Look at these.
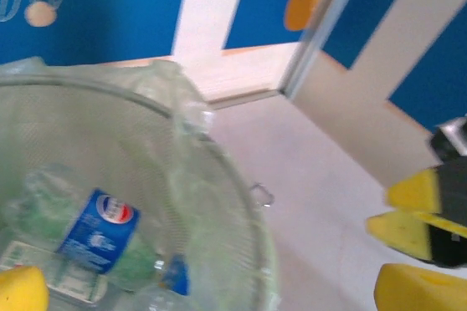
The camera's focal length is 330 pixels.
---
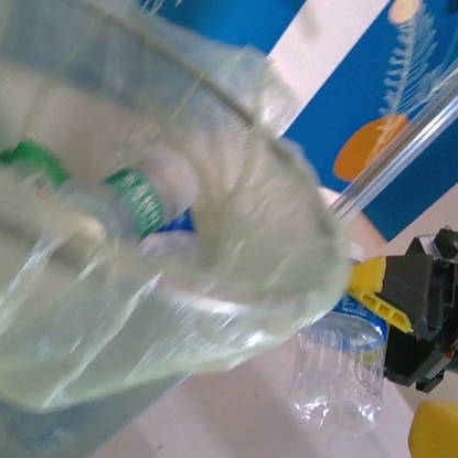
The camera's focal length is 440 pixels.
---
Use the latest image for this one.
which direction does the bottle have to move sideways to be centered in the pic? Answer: left
